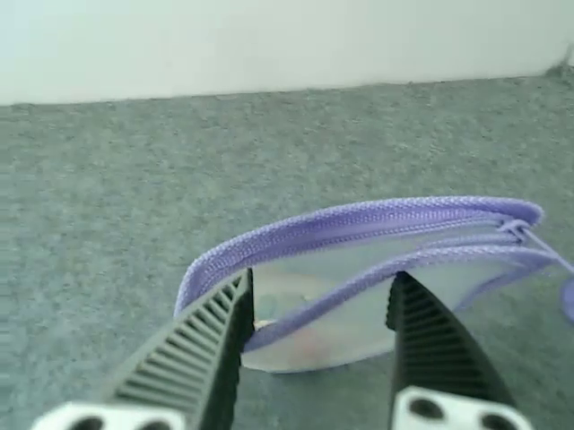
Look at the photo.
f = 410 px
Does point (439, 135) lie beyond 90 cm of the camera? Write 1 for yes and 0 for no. 0
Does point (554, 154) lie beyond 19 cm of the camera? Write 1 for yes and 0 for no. 1
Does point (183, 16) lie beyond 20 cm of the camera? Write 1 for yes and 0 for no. 1
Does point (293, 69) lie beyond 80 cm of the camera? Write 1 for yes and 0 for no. 0
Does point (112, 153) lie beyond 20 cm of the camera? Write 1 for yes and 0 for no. 1
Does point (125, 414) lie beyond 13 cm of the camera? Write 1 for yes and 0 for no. 0
